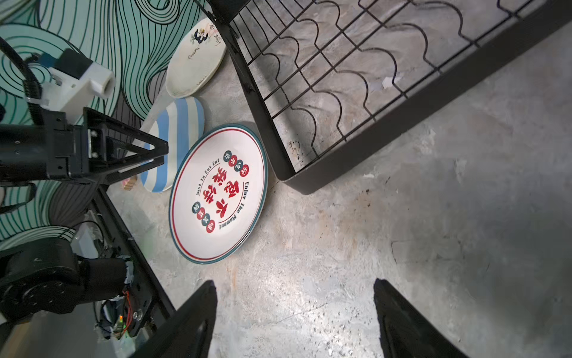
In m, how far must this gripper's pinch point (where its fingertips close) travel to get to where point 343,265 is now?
0.133

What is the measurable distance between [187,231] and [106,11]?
51.6cm

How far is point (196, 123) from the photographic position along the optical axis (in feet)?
1.321

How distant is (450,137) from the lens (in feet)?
0.644

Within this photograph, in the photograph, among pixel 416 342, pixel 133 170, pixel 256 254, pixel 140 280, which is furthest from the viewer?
pixel 140 280

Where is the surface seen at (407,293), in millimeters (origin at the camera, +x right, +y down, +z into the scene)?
(102, 99, 180)

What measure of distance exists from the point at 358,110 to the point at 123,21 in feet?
1.966

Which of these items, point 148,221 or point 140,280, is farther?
point 148,221

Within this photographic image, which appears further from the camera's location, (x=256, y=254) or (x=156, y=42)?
(x=156, y=42)

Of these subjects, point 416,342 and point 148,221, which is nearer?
point 416,342

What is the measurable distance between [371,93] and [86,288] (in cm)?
48.1

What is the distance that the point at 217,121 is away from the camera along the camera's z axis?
0.379 metres

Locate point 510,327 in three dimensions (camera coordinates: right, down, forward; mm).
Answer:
(159, 104, 147)

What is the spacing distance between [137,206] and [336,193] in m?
0.433

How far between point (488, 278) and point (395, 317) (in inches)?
5.72

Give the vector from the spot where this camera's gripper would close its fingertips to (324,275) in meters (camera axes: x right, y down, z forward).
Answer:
(0.034, 0.050, 0.123)

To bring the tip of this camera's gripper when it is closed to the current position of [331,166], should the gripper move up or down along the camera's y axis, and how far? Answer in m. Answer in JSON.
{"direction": "up", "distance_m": 0.059}

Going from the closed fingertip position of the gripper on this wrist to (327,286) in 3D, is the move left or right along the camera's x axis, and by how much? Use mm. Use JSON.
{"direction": "right", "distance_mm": 36}

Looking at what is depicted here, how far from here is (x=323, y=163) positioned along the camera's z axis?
0.176 meters

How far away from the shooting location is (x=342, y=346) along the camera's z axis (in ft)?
0.632

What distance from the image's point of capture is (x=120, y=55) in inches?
19.32

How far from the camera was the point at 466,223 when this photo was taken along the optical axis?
17.4 centimetres

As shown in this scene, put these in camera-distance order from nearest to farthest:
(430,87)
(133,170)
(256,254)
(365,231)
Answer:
(430,87) → (365,231) → (256,254) → (133,170)

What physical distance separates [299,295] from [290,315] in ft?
0.073

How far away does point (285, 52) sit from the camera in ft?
1.089

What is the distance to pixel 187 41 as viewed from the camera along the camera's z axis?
19.40 inches

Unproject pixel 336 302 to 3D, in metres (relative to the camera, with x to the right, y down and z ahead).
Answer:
(0.043, 0.121, 0.205)
